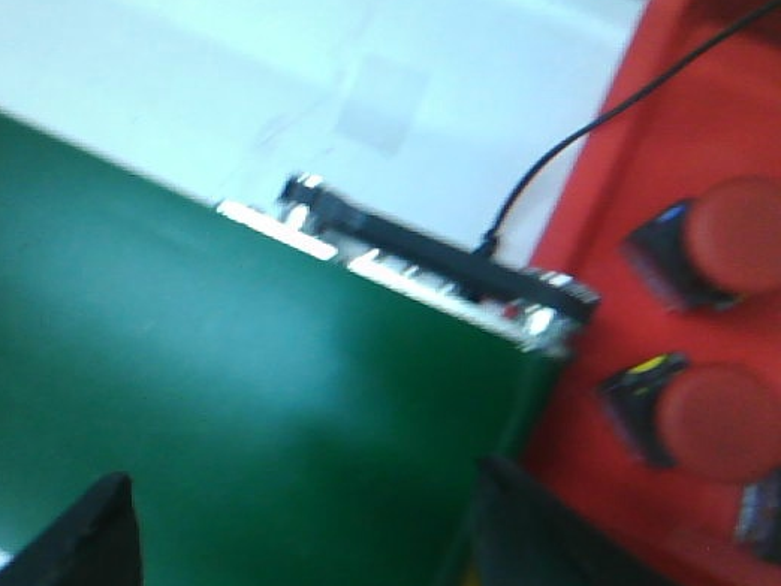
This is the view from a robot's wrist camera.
**Question:** Would a sideways shift to the camera's left take the gripper away from or toward the red round cap @ (715, 413)?
(A) away from
(B) toward
**Answer:** A

**Question:** Suppose a grasp at the current spot misses the red round cap @ (715, 413). Seen from the camera, which side of the red round cap @ (715, 413) did the empty grasp land on, right or left?
(A) right
(B) left
**Answer:** B

